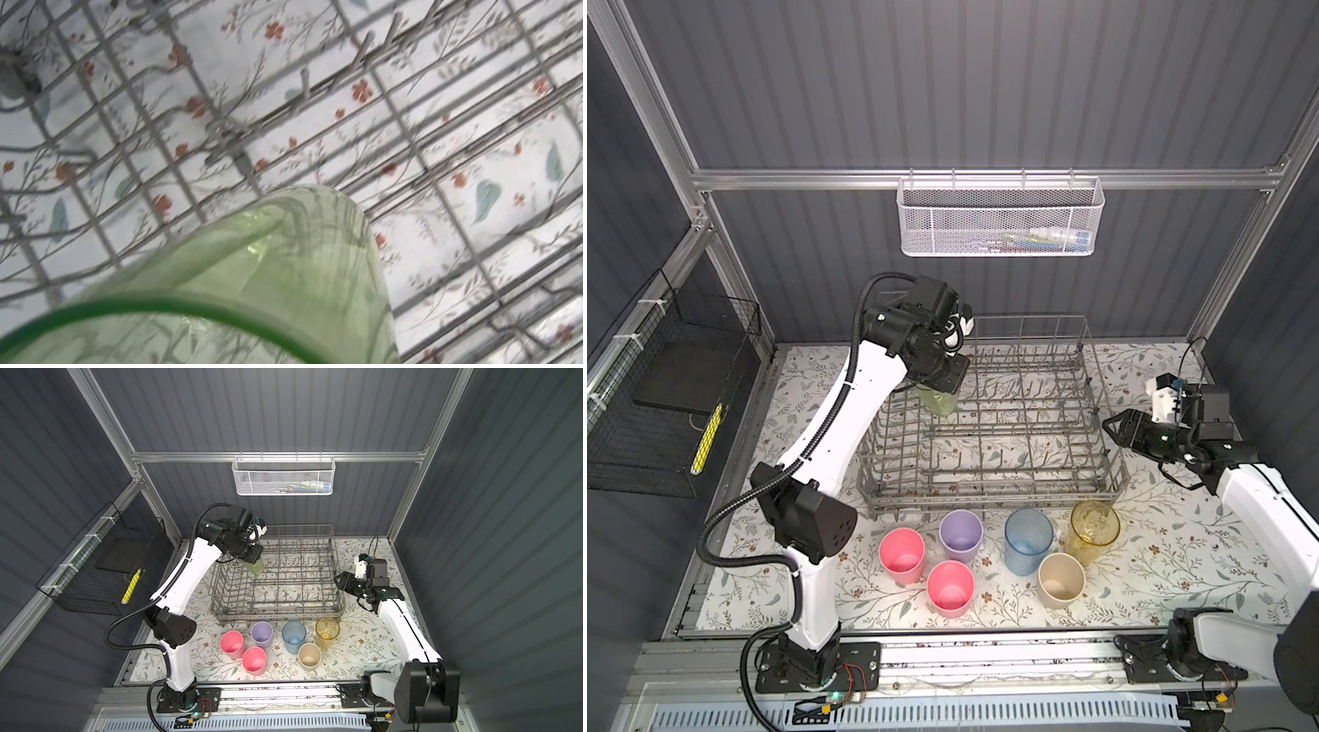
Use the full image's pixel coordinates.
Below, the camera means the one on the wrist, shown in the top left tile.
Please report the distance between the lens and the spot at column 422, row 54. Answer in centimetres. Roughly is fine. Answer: about 35 cm
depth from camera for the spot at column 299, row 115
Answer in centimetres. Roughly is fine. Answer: about 36 cm
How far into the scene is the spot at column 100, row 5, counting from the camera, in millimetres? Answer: about 394 mm
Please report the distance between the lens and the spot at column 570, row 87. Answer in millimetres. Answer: about 323 mm
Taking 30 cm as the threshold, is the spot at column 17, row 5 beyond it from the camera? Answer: yep
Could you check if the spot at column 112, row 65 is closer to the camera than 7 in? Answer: nope
